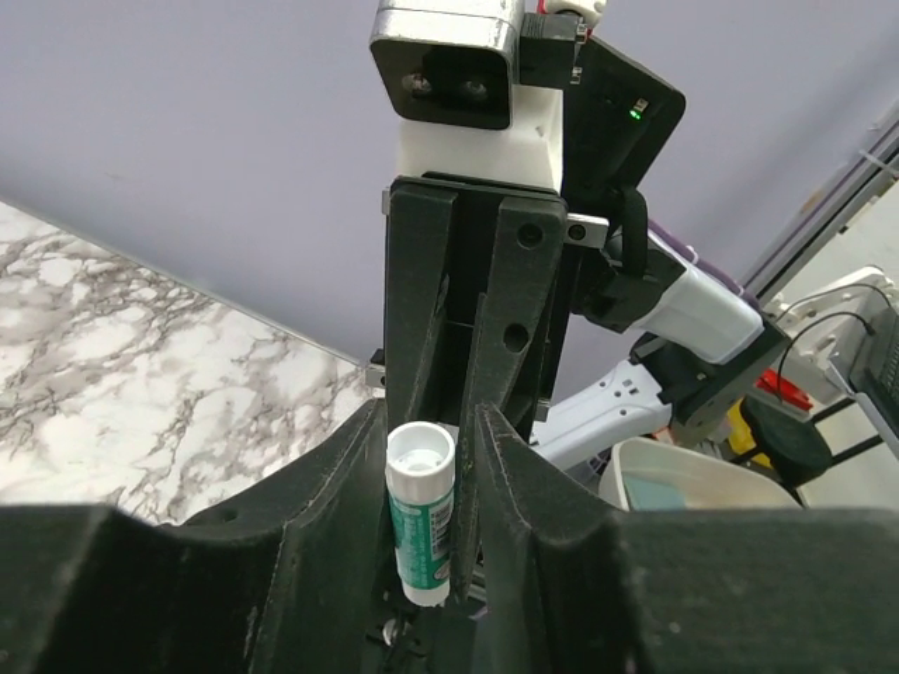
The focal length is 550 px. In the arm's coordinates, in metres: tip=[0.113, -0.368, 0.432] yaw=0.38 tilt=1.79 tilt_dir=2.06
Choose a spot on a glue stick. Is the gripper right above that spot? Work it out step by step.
Glue stick: at (419, 445)
Where the gripper would land: below the image
Error right in the image ≈ 0.002 m
Error up in the image ≈ -0.003 m
Image right, in the arm's axes = (cos(yaw), sin(yaw)) = (cos(0.38), sin(0.38)) = (0.929, 0.371)
Image up, in the arm's axes = (-sin(yaw), cos(yaw)) = (-0.371, 0.929)
Move = error right * image right + error up * image up = 0.002 * (0.929, 0.371) + (-0.003) * (-0.371, 0.929) = (0.003, -0.002) m
New position = tip + move = (0.113, -0.368) + (0.003, -0.002) = (0.116, -0.370) m
Distance to move = sqrt(0.003^2 + (-0.002)^2) = 0.004 m
Lined up (within 0.02 m)? 0.004 < 0.02, so yes
